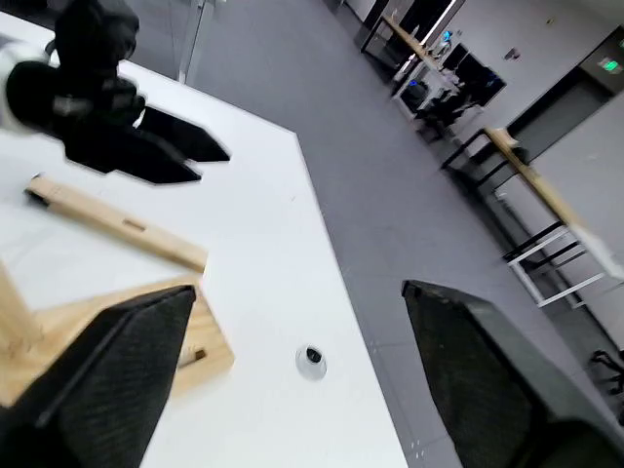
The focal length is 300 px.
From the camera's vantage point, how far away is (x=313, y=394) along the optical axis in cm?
40.1

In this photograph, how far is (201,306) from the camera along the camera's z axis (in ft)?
1.264

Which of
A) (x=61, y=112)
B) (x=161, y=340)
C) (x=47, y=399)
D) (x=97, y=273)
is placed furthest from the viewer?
(x=97, y=273)

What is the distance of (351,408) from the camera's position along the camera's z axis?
1.366 feet

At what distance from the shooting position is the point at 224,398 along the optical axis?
0.341 meters

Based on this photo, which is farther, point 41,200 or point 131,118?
point 41,200

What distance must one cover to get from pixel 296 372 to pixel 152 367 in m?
0.357

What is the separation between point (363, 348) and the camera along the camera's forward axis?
0.485 metres

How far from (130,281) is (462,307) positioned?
15.24 inches

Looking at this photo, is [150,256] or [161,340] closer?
[161,340]

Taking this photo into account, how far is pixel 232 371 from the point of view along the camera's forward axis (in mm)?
363

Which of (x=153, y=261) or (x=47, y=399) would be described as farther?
(x=153, y=261)

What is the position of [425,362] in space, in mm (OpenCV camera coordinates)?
(35, 30, 87)

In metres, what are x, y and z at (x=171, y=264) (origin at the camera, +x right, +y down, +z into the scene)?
(-0.184, 0.005, 0.403)

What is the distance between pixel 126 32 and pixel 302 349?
385mm

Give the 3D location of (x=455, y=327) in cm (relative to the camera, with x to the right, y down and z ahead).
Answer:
(3.6, 1.6, 7.1)

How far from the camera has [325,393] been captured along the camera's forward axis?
410 millimetres

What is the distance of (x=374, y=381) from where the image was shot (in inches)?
18.08

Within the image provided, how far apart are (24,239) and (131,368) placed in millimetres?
390

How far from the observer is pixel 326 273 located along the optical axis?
54.5 cm

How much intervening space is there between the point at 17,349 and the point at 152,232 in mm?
185

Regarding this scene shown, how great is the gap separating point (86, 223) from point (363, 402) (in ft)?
1.452

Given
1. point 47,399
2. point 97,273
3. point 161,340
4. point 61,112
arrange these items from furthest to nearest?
point 97,273, point 61,112, point 161,340, point 47,399
